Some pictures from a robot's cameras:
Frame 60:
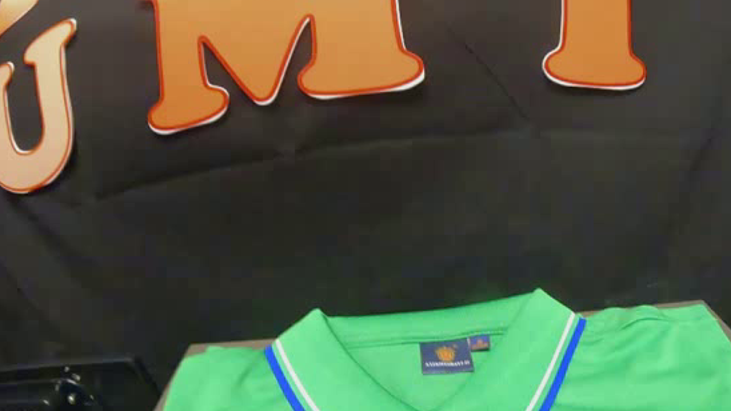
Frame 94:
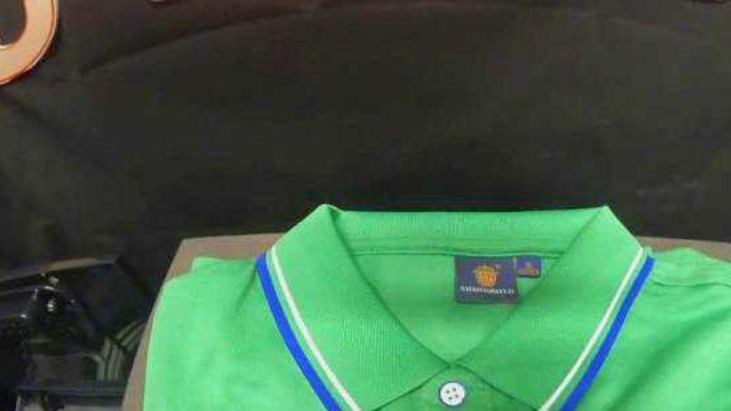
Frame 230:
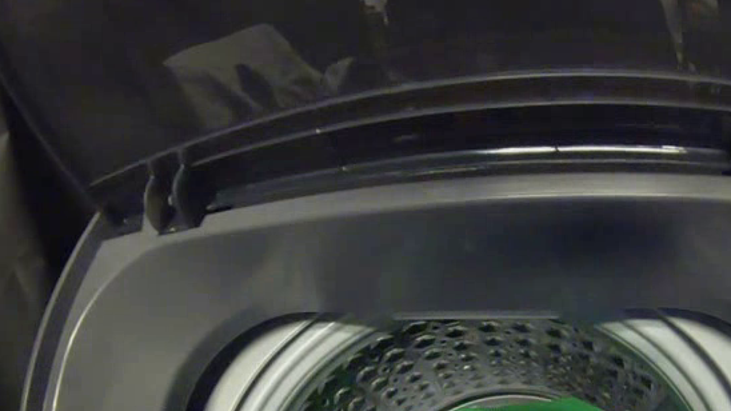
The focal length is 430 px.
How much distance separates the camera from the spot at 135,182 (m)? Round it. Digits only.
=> 0.21
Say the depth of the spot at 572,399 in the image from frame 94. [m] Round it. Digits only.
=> 0.13
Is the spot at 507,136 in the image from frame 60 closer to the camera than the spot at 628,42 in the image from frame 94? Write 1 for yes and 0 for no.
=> 0
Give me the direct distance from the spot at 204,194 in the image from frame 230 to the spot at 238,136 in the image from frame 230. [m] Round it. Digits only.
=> 0.04
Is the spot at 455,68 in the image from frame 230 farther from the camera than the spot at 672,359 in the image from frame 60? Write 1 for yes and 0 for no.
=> 0
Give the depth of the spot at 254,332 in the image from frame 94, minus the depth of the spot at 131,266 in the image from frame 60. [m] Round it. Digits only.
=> -0.49
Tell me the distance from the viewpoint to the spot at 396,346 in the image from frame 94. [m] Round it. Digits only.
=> 0.16
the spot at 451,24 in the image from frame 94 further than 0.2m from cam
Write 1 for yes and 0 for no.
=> 1
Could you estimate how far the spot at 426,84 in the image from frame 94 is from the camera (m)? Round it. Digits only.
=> 0.54
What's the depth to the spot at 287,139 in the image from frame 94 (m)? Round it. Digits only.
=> 0.61
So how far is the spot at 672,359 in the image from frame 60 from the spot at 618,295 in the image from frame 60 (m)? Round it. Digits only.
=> 0.56
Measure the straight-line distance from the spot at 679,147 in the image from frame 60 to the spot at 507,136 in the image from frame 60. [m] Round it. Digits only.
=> 0.29
